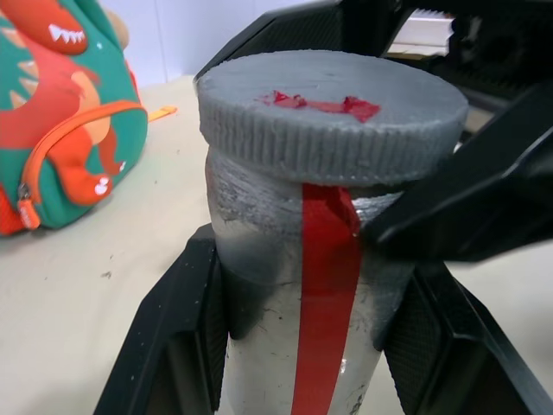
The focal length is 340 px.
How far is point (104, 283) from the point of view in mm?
253

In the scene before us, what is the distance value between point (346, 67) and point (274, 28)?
0.036m

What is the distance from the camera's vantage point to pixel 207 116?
0.058m

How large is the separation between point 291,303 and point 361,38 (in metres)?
0.089

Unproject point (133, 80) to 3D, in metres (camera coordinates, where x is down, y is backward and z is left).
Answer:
(-0.131, -0.344, 0.146)

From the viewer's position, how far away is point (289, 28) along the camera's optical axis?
10.0cm

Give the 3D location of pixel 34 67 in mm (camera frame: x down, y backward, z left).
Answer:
(-104, -245, 177)

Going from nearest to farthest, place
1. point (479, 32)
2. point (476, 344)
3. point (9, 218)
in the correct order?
point (476, 344)
point (479, 32)
point (9, 218)

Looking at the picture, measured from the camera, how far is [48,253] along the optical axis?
274 mm

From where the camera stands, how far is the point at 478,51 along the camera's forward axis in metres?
0.103

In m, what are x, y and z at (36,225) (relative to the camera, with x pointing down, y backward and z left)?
(0.012, -0.249, 0.178)

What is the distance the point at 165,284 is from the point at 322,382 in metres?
0.040

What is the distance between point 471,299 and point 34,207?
28.0 centimetres

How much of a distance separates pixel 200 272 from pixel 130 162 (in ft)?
0.987

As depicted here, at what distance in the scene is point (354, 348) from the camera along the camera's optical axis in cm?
7.0

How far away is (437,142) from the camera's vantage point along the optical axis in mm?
55

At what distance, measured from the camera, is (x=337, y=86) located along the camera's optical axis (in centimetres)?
6.4

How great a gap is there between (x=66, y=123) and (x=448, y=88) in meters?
0.276

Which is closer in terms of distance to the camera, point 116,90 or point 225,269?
point 225,269

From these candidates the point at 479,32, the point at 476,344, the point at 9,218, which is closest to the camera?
the point at 476,344

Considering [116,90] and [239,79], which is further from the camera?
[116,90]

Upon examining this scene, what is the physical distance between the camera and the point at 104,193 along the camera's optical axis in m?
0.286

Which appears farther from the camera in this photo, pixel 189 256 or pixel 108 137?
pixel 108 137
